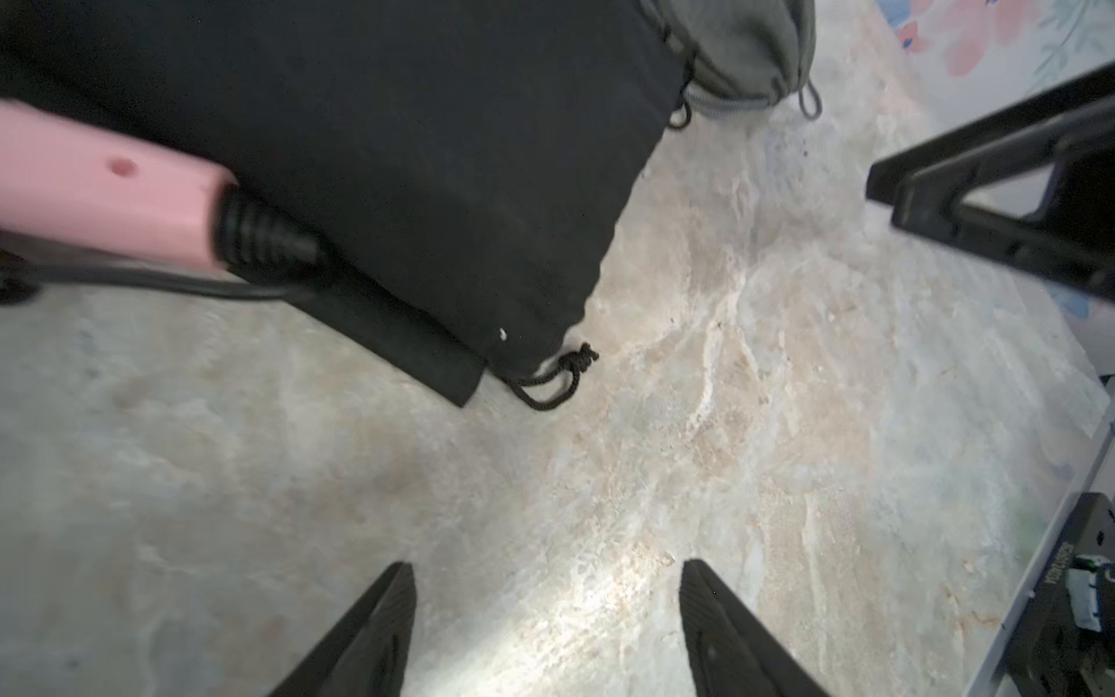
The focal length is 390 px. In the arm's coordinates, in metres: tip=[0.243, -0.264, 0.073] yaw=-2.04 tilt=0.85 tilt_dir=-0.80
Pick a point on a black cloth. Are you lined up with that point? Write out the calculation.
Black cloth: at (450, 132)
Spot straight below the gripper: (493, 546)
Gap right in the picture ≈ -0.032 m
Gap up in the picture ≈ 0.126 m
Picture right, in the arm's axes = (cos(yaw), sin(yaw)) = (cos(-2.04), sin(-2.04)) = (-0.452, -0.892)
Picture up, in the arm's axes = (-sin(yaw), cos(yaw)) = (0.892, -0.452)
Move = gap right · picture right + gap up · picture up = -0.032 · (-0.452, -0.892) + 0.126 · (0.892, -0.452) = (0.127, -0.028) m
Goal = tip + move = (0.243, -0.264) + (0.127, -0.028) = (0.370, -0.292) m
Length of the move = √(0.127² + (-0.028)²) = 0.130 m
Lined up (within 0.02 m)? 0.130 ≥ 0.02, so no
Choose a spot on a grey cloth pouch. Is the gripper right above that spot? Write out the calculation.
Grey cloth pouch: at (745, 45)
Spot straight below the gripper: (493, 546)
Gap right in the picture ≈ 0.140 m
Gap up in the picture ≈ 0.266 m
Picture right, in the arm's axes = (cos(yaw), sin(yaw)) = (cos(-2.04), sin(-2.04)) = (-0.452, -0.892)
Picture up, in the arm's axes = (-sin(yaw), cos(yaw)) = (0.892, -0.452)
Move = gap right · picture right + gap up · picture up = 0.140 · (-0.452, -0.892) + 0.266 · (0.892, -0.452) = (0.174, -0.245) m
Goal = tip + move = (0.243, -0.264) + (0.174, -0.245) = (0.417, -0.509) m
Length of the move = √(0.174² + (-0.245)²) = 0.301 m
Lined up (within 0.02 m)? 0.301 ≥ 0.02, so no
